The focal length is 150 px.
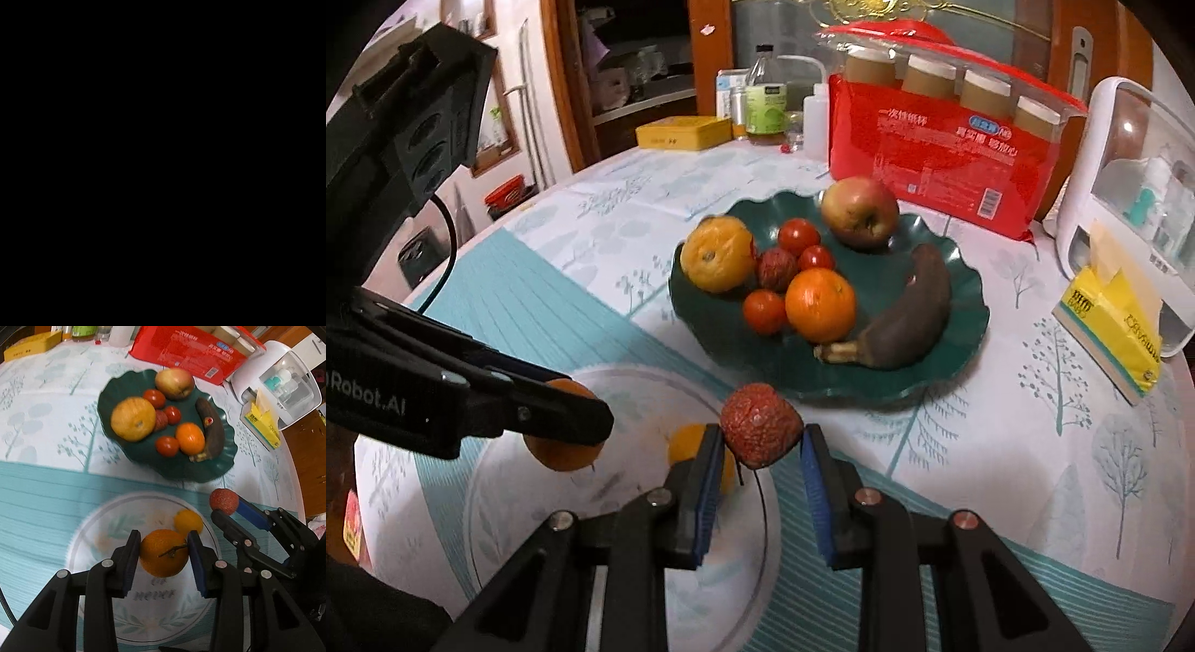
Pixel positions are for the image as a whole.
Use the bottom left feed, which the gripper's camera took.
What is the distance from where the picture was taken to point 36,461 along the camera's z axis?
142mm

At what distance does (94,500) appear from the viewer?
6.32 inches

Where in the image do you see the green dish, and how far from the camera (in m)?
[215,469], 0.223 m

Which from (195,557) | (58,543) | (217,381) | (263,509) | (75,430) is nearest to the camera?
(195,557)

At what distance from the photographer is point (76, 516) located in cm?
14.7

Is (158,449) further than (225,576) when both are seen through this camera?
Yes

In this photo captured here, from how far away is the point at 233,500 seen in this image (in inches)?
5.86

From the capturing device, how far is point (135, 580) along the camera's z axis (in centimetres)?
14.9

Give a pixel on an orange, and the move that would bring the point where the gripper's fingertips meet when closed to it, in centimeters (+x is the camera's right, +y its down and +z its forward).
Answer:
[164,557], offset (0.2, 0.6, -2.9)

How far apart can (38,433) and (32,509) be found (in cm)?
10.5

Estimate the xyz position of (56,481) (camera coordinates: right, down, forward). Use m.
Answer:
(-0.123, -0.010, 0.148)

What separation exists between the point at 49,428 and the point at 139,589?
238 millimetres

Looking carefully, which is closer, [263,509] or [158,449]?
[158,449]

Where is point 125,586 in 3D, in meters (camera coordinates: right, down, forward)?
(-0.019, 0.049, 0.065)

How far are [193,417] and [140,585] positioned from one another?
0.279 metres

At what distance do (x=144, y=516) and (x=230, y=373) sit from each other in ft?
1.503

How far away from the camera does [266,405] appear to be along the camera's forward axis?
30.5 cm

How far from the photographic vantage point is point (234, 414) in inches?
13.80

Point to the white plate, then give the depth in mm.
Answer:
(102,521), 157 mm

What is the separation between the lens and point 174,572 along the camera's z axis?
10.4 centimetres
